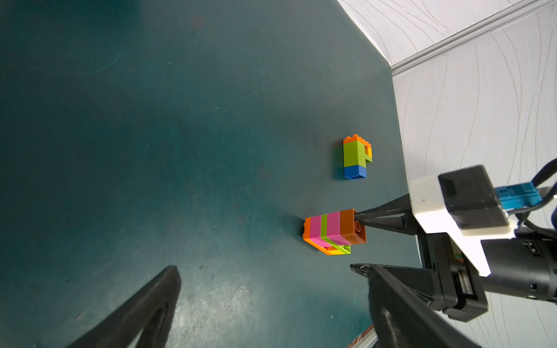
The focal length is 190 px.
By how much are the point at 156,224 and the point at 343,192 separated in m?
0.312

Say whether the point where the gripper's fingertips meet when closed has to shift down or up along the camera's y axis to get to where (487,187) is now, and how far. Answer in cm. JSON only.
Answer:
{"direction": "up", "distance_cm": 3.9}

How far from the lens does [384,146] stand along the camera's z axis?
0.557 metres

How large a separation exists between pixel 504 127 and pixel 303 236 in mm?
684

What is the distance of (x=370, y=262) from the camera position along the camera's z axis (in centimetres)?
40.8

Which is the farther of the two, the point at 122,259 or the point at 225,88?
the point at 225,88

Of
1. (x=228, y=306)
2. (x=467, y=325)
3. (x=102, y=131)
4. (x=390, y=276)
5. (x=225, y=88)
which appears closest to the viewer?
(x=390, y=276)

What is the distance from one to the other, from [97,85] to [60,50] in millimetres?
29

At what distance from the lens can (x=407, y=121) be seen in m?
0.694

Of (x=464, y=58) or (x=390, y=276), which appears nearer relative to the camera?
(x=390, y=276)

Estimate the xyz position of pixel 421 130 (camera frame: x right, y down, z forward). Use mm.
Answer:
(500, -122, 664)

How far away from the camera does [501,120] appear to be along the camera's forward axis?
1.791 ft

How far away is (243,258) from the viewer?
0.716 feet

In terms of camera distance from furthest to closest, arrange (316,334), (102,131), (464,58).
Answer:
(464,58)
(316,334)
(102,131)

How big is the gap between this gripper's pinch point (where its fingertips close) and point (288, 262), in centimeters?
17.9

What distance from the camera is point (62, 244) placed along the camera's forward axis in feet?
0.431

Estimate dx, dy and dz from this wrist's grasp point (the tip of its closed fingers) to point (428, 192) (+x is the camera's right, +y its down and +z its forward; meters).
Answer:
(0.110, -0.035, 0.045)

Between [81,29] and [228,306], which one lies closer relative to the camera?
[81,29]

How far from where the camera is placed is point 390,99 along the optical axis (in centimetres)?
65.7

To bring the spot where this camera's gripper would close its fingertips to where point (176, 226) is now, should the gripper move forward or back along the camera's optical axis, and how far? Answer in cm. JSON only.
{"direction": "forward", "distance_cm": 8.3}

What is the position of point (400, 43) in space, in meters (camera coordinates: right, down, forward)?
(0.410, -0.385, 0.635)

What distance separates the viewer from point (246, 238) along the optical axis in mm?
225

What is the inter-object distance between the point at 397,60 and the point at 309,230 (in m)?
0.731

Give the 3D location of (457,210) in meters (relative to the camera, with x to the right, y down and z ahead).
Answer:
(0.118, 0.025, 0.125)

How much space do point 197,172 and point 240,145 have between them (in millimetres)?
62

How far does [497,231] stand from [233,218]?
0.210 metres

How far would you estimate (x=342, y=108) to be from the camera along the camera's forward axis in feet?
1.394
